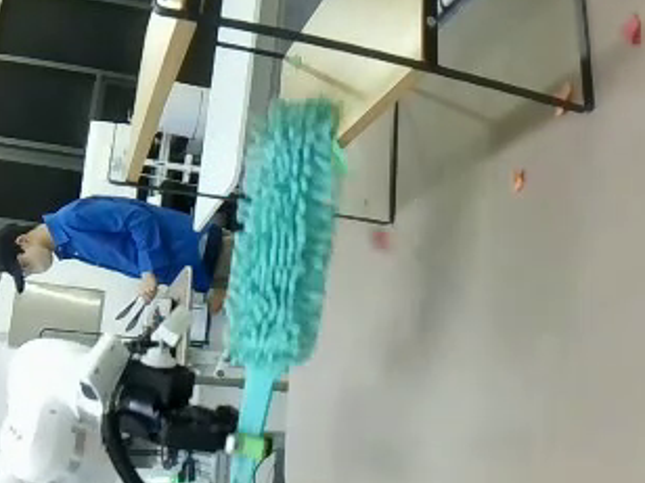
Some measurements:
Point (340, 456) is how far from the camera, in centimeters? 98.6
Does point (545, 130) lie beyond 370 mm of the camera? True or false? True.
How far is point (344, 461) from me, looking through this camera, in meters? 0.974
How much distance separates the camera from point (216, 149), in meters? 2.111
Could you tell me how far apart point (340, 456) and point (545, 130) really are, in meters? 0.545
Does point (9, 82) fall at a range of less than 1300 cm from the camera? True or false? True.
